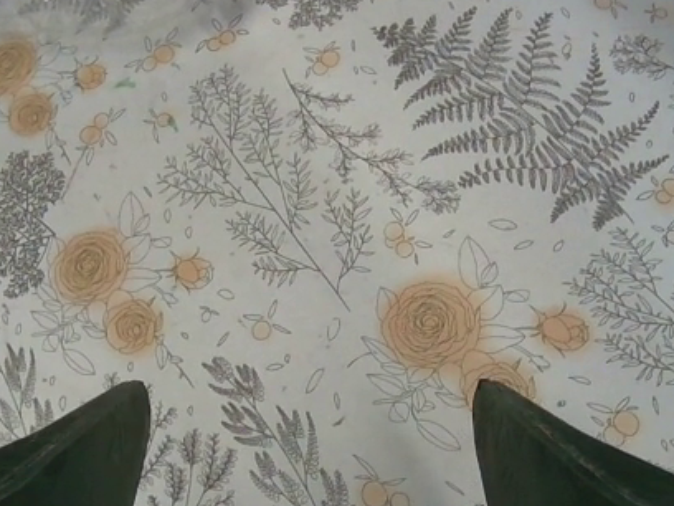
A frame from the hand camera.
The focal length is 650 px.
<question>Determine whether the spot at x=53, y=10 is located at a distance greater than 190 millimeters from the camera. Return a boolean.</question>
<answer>True</answer>
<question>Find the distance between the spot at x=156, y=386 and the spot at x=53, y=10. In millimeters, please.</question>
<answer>242</answer>
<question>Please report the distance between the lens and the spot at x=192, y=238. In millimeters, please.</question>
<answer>321</answer>
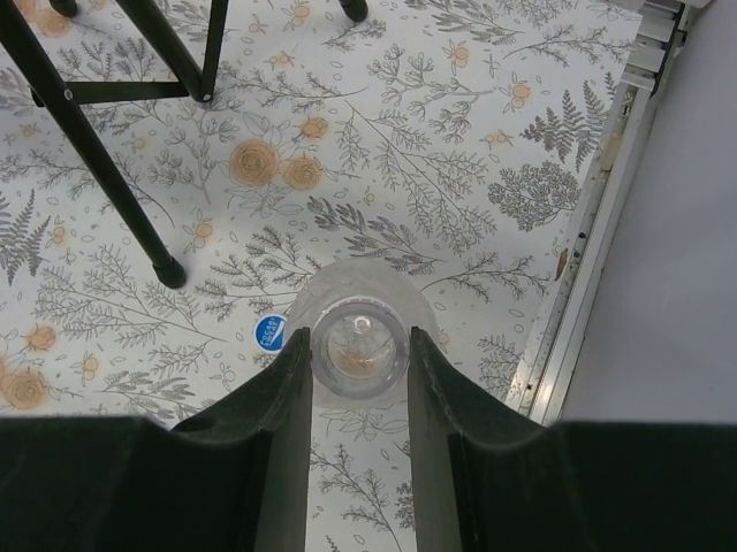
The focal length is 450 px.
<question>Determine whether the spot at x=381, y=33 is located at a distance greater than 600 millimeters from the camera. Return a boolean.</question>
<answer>False</answer>
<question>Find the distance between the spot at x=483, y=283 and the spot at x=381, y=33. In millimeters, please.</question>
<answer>222</answer>
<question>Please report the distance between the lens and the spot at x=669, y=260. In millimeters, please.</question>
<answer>277</answer>
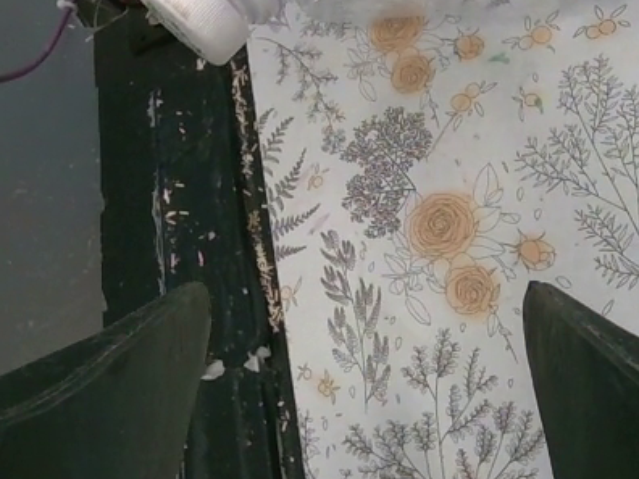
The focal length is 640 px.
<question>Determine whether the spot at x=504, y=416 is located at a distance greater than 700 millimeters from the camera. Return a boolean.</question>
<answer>False</answer>
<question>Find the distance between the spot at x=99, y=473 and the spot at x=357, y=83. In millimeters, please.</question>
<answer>352</answer>
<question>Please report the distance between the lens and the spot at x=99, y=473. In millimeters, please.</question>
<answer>94</answer>
